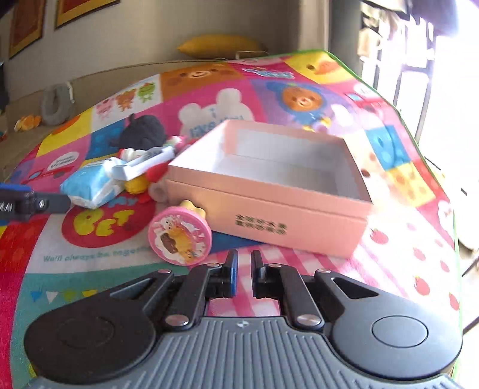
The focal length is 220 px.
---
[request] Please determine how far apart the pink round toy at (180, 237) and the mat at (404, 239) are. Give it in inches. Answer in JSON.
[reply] {"result_in": 10.8}
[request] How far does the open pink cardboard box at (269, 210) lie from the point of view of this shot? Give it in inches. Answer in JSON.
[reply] {"result_in": 7.8}
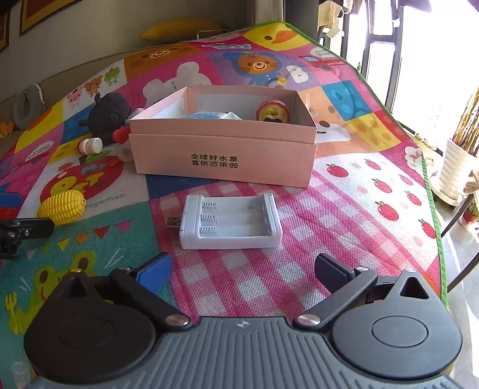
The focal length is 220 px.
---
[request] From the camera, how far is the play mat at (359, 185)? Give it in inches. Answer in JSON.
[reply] {"result_in": 9.6}
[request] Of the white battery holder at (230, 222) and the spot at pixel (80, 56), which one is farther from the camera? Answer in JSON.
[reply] {"result": "spot at pixel (80, 56)"}
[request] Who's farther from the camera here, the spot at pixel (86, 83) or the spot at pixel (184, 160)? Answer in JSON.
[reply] {"result": "spot at pixel (86, 83)"}
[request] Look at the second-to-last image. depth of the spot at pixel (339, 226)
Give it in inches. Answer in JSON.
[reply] {"result_in": 7.5}
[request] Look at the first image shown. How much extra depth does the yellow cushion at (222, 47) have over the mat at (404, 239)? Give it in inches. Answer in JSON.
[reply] {"result_in": 24.6}
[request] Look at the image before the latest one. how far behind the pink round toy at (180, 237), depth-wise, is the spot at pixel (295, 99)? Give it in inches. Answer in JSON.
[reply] {"result_in": 9.5}
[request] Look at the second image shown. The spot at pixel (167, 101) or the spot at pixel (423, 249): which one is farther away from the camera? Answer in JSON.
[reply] {"result": "spot at pixel (167, 101)"}
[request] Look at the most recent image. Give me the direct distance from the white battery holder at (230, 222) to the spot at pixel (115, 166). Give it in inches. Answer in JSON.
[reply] {"result_in": 7.7}
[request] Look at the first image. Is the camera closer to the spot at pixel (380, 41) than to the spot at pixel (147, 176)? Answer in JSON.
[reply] {"result": false}
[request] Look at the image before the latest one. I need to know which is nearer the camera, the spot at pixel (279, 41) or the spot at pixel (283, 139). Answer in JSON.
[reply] {"result": "spot at pixel (283, 139)"}
